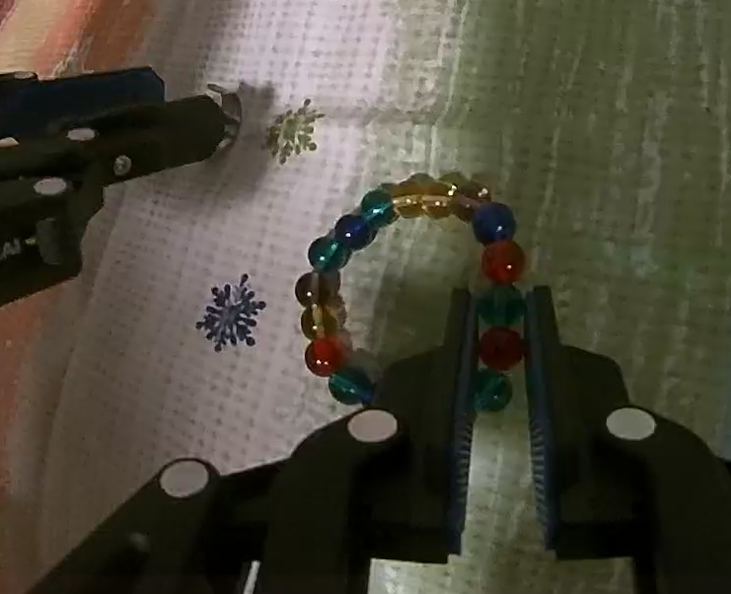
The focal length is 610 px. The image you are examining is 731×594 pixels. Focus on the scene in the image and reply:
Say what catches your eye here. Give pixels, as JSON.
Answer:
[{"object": "beaded bracelet", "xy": [406, 286]}]

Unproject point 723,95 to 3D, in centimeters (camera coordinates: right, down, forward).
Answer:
(8.6, -4.7, 12.2)

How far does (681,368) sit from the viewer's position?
118mm

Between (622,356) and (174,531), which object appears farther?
(622,356)

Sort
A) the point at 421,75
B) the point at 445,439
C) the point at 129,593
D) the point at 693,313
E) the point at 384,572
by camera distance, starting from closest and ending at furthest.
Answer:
the point at 129,593 < the point at 445,439 < the point at 693,313 < the point at 384,572 < the point at 421,75

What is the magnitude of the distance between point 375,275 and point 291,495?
0.284 ft

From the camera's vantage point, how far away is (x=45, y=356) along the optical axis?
0.207 meters

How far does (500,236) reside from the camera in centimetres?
13.2

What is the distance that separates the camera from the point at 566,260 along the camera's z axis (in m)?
0.134

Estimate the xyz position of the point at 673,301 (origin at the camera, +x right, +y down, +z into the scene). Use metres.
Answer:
(0.066, 0.003, 0.121)

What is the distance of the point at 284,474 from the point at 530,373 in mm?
47

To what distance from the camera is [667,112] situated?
12.8 centimetres

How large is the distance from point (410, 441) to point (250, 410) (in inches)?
3.42

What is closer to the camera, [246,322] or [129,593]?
[129,593]

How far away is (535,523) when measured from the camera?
12.6cm

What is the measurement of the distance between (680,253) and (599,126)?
38 millimetres

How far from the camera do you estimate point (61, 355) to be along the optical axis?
0.667ft

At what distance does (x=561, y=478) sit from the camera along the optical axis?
76mm
